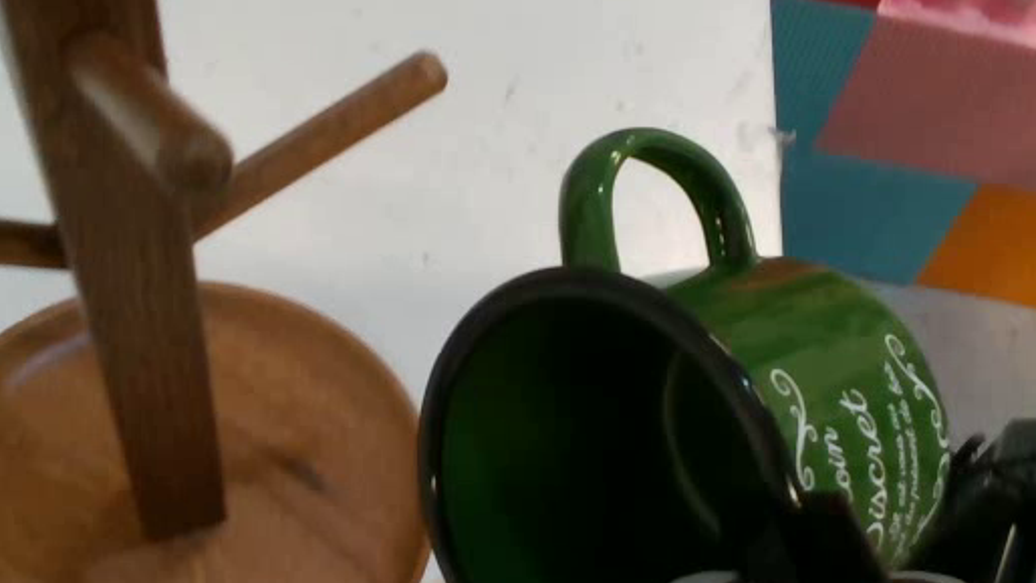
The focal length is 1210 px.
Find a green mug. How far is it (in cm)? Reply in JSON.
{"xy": [617, 422], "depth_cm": 25.3}
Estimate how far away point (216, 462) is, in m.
0.331
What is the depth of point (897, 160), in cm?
111.6
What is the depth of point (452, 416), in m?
0.228
